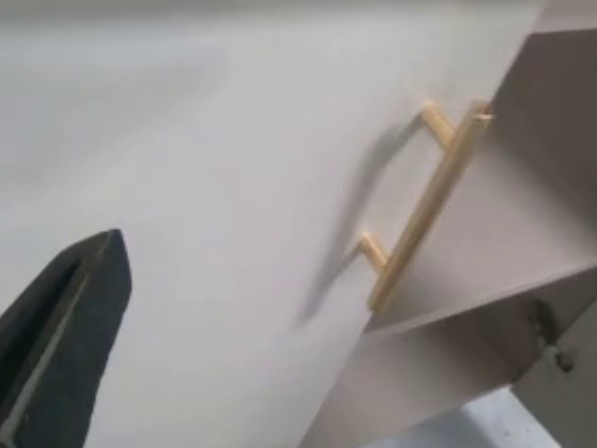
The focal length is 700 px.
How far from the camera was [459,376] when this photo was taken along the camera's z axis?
0.89 meters

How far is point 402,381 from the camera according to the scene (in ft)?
2.82

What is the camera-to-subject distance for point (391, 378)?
85.6cm

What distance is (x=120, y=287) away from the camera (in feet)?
0.43

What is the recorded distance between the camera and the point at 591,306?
31.90 inches

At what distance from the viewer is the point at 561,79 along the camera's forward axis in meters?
0.81
